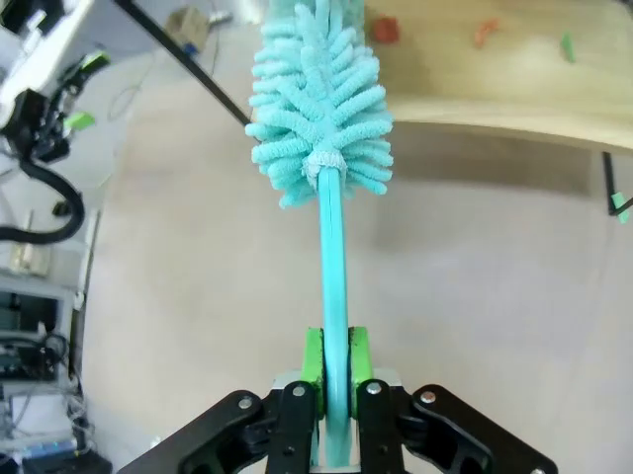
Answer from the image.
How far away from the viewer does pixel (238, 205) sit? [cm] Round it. ~51 cm
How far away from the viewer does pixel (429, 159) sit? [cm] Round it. ~41 cm
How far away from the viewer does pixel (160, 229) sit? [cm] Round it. ~57 cm
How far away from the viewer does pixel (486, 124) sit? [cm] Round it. ~23 cm
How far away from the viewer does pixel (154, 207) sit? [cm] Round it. ~59 cm
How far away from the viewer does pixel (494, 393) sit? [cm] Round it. ~33 cm
